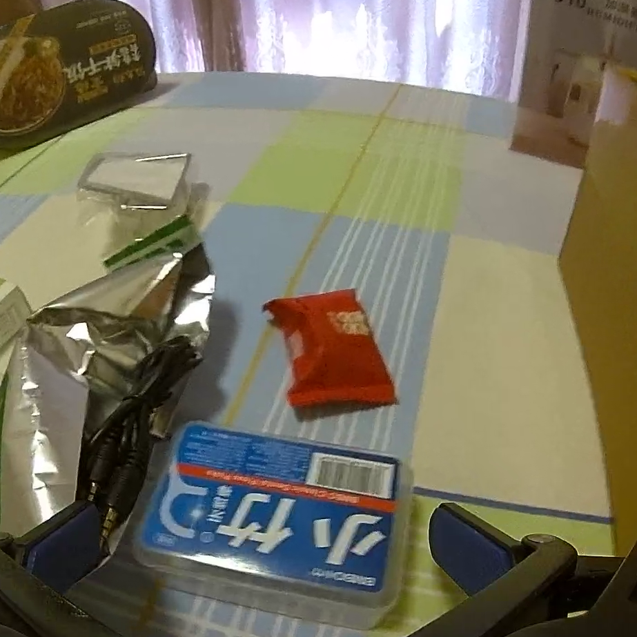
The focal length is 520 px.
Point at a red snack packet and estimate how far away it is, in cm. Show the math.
Location: (336, 358)
Edge pixels: (291, 362), (374, 340)
Size in pixels = √((374 − 291)² + (362 − 340)²) = 86 px
Real size ≈ 3.8 cm
Depth = focal length × real size ÷ size in pixels = 520 × 3.8 ÷ 86 = 23.0 cm
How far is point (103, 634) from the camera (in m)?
0.06
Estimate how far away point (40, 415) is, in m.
0.17
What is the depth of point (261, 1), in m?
1.06
